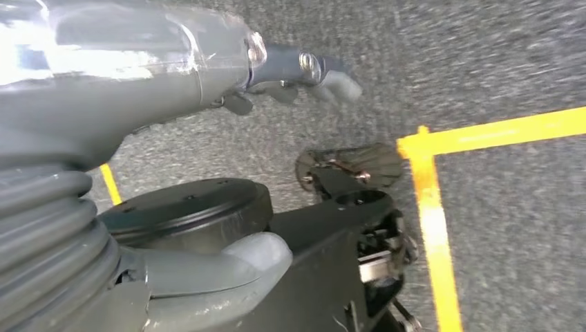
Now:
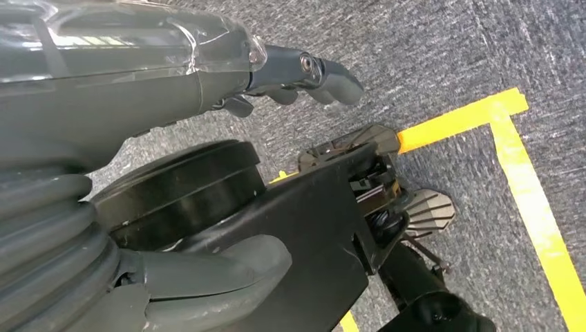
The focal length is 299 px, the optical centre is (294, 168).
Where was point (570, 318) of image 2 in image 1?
out of view
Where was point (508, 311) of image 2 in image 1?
out of view
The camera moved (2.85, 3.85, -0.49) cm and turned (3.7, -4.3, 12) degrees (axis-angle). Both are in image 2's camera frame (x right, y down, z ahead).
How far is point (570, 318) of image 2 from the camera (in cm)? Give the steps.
Match in image 1: out of view, so can't triangulate
Depth ≈ 46.1 cm
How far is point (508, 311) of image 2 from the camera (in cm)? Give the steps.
Match in image 1: out of view, so can't triangulate
Depth ≈ 49.7 cm
